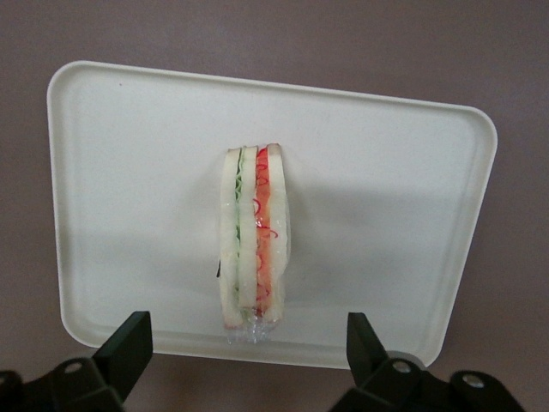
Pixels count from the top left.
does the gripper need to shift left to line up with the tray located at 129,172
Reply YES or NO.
YES

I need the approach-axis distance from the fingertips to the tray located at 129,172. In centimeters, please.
14.2

